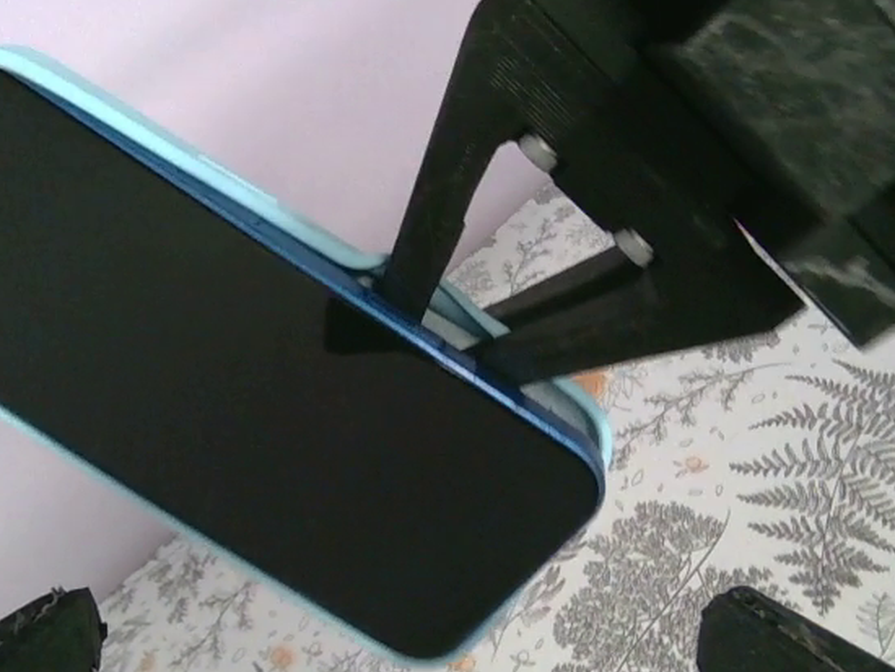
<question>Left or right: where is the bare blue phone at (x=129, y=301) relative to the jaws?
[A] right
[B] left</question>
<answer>B</answer>
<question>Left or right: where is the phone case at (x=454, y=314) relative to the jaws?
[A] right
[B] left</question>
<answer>A</answer>
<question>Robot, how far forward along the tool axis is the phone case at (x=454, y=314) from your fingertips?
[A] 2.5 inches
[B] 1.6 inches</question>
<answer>A</answer>
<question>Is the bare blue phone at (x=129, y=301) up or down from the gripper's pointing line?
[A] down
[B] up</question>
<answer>B</answer>
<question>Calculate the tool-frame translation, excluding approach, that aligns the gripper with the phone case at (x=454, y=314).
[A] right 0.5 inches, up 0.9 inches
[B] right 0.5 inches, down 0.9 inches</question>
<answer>A</answer>
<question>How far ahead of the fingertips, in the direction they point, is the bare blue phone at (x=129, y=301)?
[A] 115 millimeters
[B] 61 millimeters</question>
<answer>B</answer>
